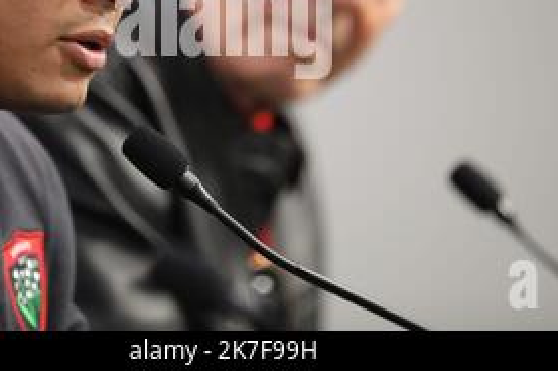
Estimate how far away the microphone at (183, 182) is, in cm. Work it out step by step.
Edge pixels: (133, 128), (407, 330)
True span parallel to the image plane ~ 21.6 cm
Span in pixels = sqrt((407 - 133)**2 + (330 - 128)**2) = 340 px
Focal length ~ 5120 px
Depth = focal length * true span / span in pixels = 5120 * 21.6 / 340 = 325.3 cm
